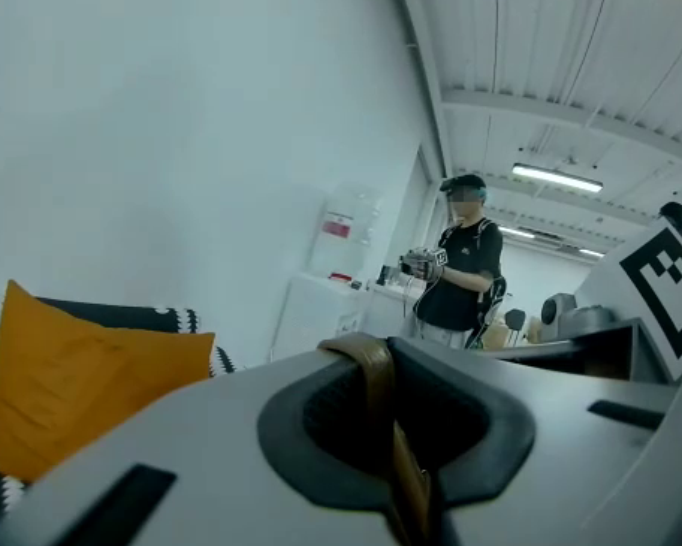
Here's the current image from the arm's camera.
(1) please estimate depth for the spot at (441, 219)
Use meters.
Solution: From where the picture was taken, the spot at (441, 219) is about 4.46 metres away.
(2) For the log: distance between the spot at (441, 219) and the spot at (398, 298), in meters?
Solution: The Euclidean distance from the spot at (441, 219) to the spot at (398, 298) measures 3.29 metres.
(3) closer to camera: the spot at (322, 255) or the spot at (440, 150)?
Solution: Between the spot at (322, 255) and the spot at (440, 150), the lens is nearest to the spot at (322, 255).
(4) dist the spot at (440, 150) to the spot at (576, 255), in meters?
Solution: Straight-line distance, the spot at (440, 150) to the spot at (576, 255): 3.93 metres.
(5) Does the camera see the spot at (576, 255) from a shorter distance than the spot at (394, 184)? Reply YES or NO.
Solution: NO
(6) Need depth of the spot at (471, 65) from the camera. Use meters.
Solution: Relative to the camera, the spot at (471, 65) sits at a depth of 1.31 metres.
